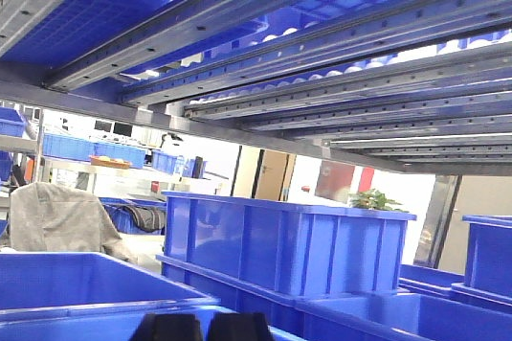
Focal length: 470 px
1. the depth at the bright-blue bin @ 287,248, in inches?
The depth is 31.1 in.
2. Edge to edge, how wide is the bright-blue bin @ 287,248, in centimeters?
It measures about 15.1 cm.
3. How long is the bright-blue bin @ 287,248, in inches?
I'd guess 19.4 in.
